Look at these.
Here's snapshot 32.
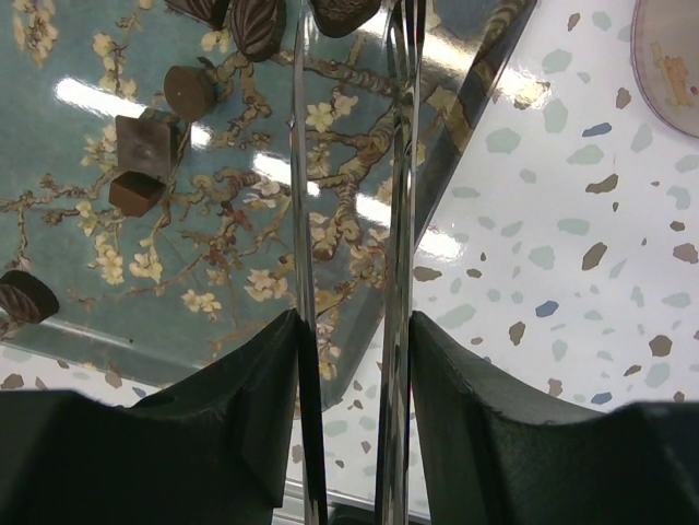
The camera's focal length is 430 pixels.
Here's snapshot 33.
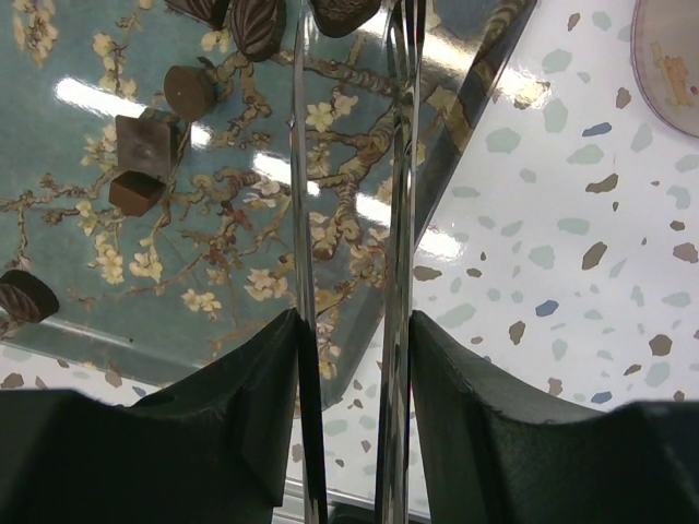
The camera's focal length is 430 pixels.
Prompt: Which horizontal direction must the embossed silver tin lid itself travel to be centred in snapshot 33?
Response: Left.

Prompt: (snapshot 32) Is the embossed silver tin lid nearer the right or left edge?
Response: Right.

